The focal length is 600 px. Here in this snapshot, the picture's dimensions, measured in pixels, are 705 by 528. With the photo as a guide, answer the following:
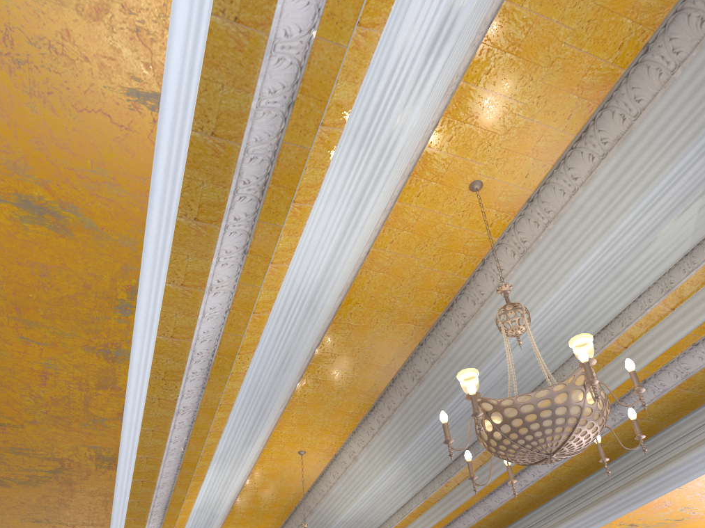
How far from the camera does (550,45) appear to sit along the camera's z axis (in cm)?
372

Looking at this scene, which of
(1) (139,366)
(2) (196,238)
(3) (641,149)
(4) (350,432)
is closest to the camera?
(1) (139,366)

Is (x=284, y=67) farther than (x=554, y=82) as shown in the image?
No

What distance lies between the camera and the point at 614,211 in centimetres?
401

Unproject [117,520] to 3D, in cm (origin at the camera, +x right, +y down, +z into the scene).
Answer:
(-170, 179, 397)

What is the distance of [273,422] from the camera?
600cm

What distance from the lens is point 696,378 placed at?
166 inches

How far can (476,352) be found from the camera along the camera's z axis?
505cm

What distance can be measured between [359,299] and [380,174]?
1.64 m

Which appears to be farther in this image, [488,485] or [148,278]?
[488,485]

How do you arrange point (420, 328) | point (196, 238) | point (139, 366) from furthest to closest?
point (420, 328) → point (196, 238) → point (139, 366)

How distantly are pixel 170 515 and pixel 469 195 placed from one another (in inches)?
159

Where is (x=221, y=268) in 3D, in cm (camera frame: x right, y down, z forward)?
(-66, 2, 312)

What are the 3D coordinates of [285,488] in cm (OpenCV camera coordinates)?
(-90, 295, 758)

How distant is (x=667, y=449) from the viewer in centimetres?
459

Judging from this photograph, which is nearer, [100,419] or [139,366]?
[139,366]

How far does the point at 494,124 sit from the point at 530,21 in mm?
591

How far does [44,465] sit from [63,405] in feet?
2.31

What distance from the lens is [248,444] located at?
5.67 metres

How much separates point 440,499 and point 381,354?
194 centimetres

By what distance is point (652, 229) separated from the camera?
4.04 m

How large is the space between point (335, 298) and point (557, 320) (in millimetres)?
1716

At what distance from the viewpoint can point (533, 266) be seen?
14.8 feet
